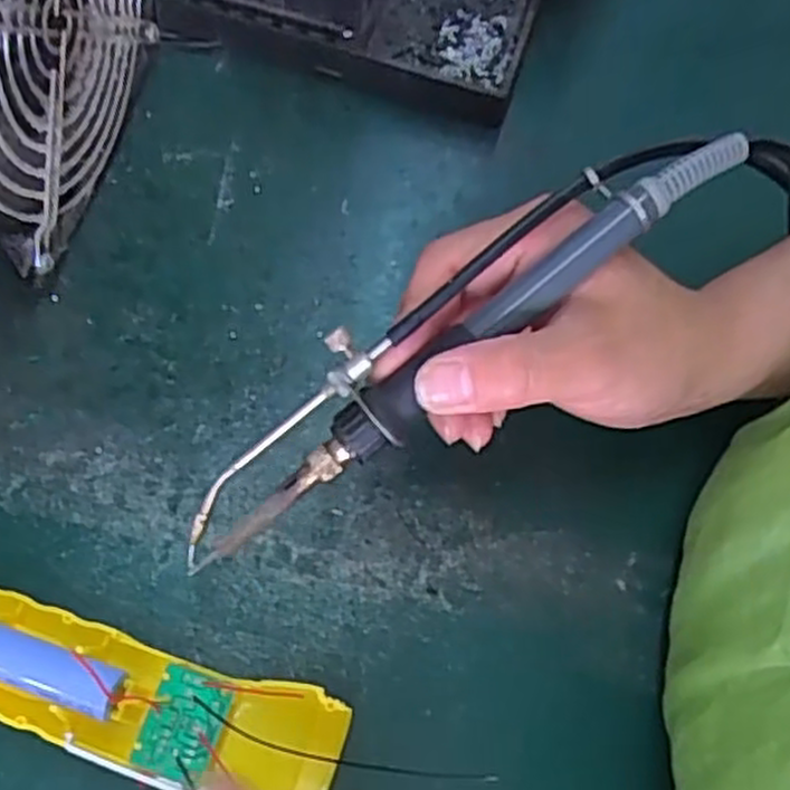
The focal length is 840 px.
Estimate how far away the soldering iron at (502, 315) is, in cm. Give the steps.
Edges: (193, 530), (745, 159)
True span across the line of sight ≈ 21.3 cm
Apparent span = √((745 - 193)² + (530 - 159)²) = 665 px
Depth = focal length × true span / apparent span = 840 × 21.3 / 665 = 26.9 cm
